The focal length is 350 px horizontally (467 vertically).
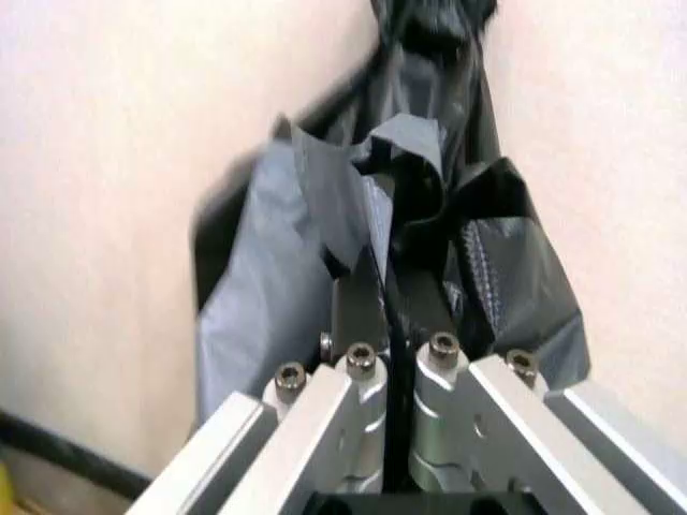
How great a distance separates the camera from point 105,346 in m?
0.452

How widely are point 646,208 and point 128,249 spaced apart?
18.86 inches

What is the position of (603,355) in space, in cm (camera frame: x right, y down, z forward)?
(22.3, 6.1, 29.3)

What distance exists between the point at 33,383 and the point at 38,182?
277 mm

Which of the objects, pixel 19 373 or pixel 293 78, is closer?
pixel 293 78

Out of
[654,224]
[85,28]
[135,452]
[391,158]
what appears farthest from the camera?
[135,452]

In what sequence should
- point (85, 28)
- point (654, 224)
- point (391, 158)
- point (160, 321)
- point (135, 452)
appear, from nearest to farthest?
point (391, 158) → point (654, 224) → point (85, 28) → point (160, 321) → point (135, 452)

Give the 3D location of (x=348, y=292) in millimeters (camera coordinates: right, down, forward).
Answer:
(3, 8, 115)

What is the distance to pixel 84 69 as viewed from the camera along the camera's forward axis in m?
0.331

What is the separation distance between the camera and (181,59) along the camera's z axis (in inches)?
11.96

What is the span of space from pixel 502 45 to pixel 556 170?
8.0cm

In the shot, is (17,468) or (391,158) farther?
(17,468)

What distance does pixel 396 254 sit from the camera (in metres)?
0.129

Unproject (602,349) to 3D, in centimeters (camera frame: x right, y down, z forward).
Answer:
(22.1, 5.6, 29.1)

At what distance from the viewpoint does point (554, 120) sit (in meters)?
0.250

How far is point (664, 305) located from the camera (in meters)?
0.269

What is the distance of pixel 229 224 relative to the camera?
24.5 cm

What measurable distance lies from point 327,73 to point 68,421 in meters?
0.572

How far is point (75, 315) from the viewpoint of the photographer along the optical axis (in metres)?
0.448

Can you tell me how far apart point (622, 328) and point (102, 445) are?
2.205ft

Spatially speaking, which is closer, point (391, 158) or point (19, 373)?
point (391, 158)

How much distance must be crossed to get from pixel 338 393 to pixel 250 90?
268 mm

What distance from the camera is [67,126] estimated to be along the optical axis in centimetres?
35.7
